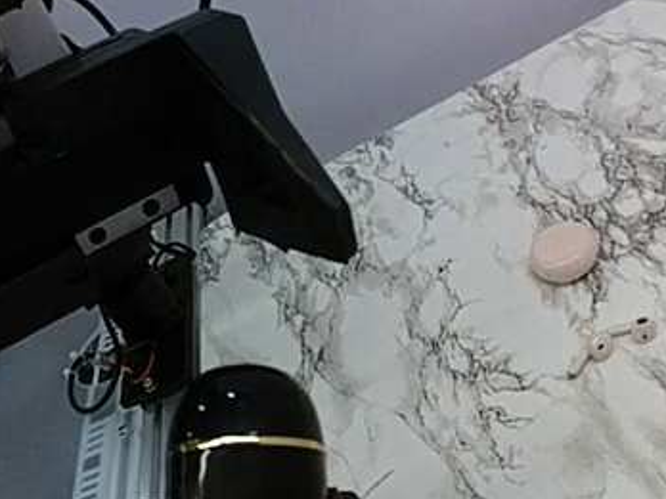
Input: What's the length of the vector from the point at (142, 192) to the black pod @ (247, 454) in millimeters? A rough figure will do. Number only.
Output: 138
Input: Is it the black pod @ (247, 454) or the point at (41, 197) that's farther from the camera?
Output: point at (41, 197)
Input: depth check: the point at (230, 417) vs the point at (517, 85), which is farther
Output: point at (517, 85)
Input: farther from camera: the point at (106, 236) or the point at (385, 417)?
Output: point at (385, 417)
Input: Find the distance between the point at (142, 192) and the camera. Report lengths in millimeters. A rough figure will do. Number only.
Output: 202
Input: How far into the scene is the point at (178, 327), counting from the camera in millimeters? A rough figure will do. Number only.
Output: 594
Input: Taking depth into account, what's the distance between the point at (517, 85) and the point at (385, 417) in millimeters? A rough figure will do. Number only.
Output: 398
